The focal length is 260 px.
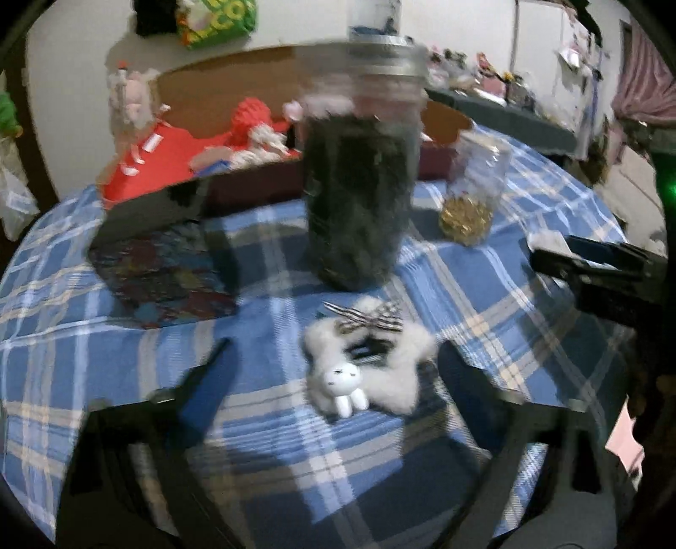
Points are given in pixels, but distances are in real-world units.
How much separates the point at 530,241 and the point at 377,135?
17.5cm

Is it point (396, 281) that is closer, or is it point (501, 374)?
point (501, 374)

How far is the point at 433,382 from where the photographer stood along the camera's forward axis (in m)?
0.109

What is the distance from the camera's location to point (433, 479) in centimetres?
7.7

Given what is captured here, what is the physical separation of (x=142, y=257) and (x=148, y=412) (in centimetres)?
6.8

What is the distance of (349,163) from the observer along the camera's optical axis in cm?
9.7

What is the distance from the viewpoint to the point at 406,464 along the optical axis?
0.274 feet

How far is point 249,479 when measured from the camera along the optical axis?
0.252 ft

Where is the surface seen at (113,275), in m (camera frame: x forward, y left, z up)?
(0.092, 0.108, -0.003)

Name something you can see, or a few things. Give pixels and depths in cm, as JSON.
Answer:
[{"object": "fluffy white plush", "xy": [372, 371], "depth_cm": 10.4}, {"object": "dark patterned tin", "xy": [161, 262], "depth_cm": 9.7}, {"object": "blue plaid tablecloth", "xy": [465, 287], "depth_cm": 15.1}]

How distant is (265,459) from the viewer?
0.084 metres

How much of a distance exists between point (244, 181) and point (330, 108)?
0.118 metres

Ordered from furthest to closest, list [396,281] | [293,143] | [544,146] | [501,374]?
[544,146], [293,143], [396,281], [501,374]

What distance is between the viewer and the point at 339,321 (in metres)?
0.122

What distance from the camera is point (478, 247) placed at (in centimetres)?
17.5

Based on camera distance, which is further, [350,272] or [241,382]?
[350,272]

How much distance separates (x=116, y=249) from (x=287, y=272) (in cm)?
9.9

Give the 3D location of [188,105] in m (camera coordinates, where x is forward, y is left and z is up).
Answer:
(0.300, 0.230, 0.256)
